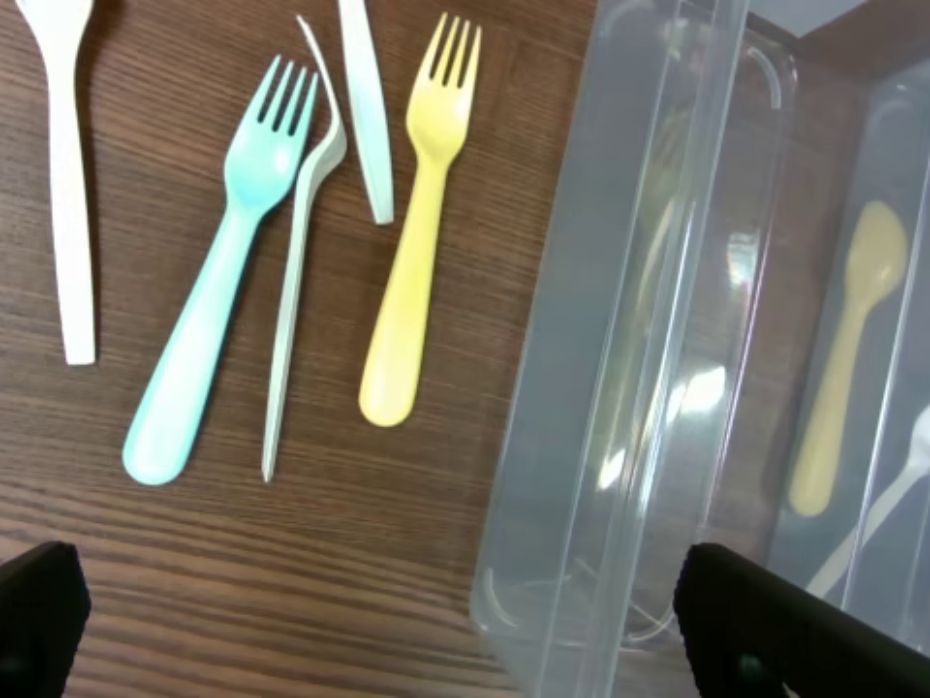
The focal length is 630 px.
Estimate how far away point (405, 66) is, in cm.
25.0
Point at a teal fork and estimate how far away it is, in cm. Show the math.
Position in the image: (266, 146)
Endpoints: (148, 484), (288, 89)
Size in the image = sqrt((288 - 148)**2 + (484 - 89)**2) = 419 px
Actual size ~ 15.4 cm
Distance from the camera = focal length * actual size / size in the image = 630 * 15.4 / 419 = 23.2 cm
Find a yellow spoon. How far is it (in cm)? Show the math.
Position in the image: (878, 243)
Endpoints: (813, 513), (889, 209)
Size in the image = sqrt((889 - 813)**2 + (513 - 209)**2) = 313 px
Actual size ~ 15.9 cm
Distance from the camera = focal length * actual size / size in the image = 630 * 15.9 / 313 = 32.0 cm
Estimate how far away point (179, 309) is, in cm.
22.8
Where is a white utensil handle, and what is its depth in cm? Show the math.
Position in the image: (68, 196)
Endpoints: (58, 66), (81, 363)
Size in the image = sqrt((81 - 58)**2 + (363 - 66)**2) = 298 px
Actual size ~ 10.1 cm
Distance from the camera = focal length * actual size / size in the image = 630 * 10.1 / 298 = 21.4 cm
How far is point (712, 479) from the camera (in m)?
0.293
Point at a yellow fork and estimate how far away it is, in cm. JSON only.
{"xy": [438, 113], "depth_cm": 24.9}
